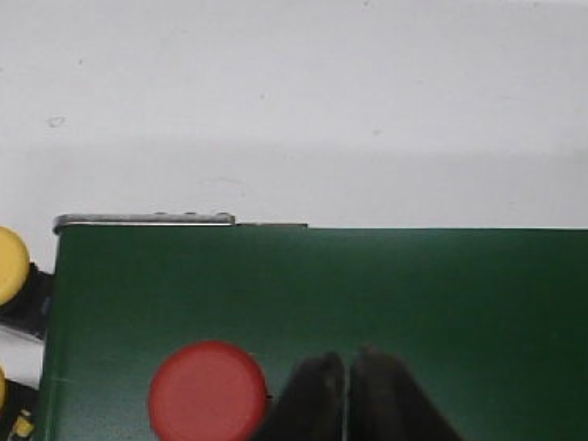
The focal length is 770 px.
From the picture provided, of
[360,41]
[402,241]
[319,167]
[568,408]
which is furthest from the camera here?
[360,41]

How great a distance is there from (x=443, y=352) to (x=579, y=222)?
0.486 ft

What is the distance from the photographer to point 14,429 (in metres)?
0.35

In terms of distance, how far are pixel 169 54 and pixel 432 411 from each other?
0.40 m

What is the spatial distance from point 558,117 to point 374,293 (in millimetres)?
192

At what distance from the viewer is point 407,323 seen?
13.38 inches

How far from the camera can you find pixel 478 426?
0.32 meters

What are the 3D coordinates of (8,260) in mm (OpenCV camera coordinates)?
(-119, 17, 336)

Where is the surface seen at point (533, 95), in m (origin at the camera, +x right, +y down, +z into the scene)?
(0.145, -0.076, 0.463)

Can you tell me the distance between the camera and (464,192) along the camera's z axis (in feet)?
1.44

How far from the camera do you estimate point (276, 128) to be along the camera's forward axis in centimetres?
45.0

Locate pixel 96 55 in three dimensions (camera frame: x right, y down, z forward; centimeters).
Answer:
(-11.4, -9.5, 46.3)

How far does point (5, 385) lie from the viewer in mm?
323

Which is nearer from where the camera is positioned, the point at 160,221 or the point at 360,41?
the point at 160,221

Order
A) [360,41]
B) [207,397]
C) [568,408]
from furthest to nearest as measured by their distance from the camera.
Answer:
[360,41] > [568,408] > [207,397]

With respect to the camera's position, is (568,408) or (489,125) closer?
(568,408)

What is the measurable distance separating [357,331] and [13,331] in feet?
0.56

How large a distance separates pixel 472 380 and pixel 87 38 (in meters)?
0.30

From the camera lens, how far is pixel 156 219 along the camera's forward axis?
1.150 feet

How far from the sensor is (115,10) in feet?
1.56

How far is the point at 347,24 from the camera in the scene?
478mm

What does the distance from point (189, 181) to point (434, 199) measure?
137 mm

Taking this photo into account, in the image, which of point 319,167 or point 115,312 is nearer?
point 115,312
